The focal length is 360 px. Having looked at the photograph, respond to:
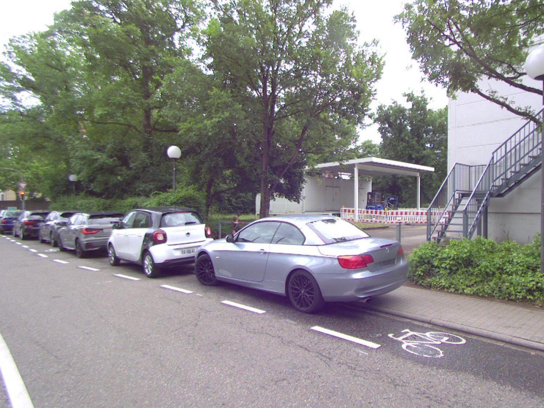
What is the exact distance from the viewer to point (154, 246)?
8.20 meters

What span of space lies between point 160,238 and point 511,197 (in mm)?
10824

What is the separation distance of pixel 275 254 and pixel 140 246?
4.21 meters

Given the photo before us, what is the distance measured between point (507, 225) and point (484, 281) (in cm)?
695

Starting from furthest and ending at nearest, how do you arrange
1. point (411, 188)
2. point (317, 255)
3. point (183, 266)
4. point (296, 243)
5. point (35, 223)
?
point (411, 188)
point (35, 223)
point (183, 266)
point (296, 243)
point (317, 255)

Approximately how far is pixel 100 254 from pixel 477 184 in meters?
12.9

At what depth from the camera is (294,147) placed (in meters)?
16.8

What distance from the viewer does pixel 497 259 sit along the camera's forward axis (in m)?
6.21

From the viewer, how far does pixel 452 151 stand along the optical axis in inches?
503

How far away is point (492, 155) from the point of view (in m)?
11.7

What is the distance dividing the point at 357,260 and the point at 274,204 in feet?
96.1

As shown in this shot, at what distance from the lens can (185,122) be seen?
13095 mm

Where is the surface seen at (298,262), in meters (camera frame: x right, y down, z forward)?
(0.40, 0.83, 5.30)

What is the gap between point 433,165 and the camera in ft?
127

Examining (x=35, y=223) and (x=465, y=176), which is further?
(x=35, y=223)

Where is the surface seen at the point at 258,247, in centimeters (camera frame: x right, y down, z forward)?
(-21, 71, 611)

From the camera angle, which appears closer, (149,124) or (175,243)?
(175,243)

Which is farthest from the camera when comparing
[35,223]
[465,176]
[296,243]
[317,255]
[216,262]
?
[35,223]

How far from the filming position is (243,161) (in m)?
20.3

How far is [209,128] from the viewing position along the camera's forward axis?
12706 mm

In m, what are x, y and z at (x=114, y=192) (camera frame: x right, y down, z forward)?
(-9.15, -0.63, 22.08)

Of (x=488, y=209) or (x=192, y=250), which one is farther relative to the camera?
(x=488, y=209)

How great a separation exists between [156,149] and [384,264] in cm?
1836
